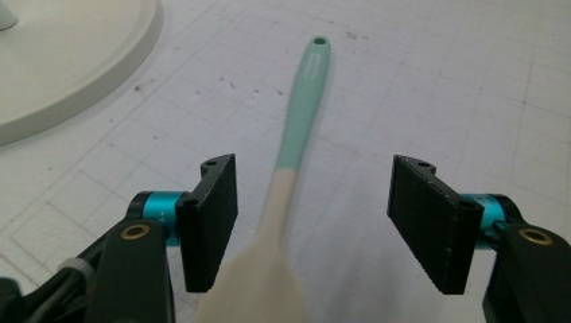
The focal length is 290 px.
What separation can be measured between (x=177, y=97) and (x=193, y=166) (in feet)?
0.171

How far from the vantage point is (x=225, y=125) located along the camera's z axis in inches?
6.45

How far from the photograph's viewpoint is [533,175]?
0.142m

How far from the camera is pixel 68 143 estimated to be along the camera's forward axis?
6.30 inches

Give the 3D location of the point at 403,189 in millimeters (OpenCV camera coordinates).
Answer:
(36, 8, 89)

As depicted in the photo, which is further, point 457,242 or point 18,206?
point 18,206

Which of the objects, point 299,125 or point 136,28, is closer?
point 299,125

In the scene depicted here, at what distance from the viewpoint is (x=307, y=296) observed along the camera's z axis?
0.116 m

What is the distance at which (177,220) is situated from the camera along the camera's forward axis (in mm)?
69

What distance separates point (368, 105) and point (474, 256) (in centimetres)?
9.5

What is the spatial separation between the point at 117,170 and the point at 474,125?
192 mm

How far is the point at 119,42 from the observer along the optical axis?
191 mm

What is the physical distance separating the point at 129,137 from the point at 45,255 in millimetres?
67

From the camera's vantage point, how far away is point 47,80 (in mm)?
173

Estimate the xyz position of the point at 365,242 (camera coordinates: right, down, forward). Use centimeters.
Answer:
(3.5, 3.5, 12.7)

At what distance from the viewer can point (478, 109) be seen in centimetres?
16.6

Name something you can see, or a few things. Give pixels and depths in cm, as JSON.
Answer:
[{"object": "white gridded mat", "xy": [438, 86], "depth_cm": 17.6}, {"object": "mint-green handle", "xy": [296, 144], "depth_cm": 15.3}]

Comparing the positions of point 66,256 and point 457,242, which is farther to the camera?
point 66,256
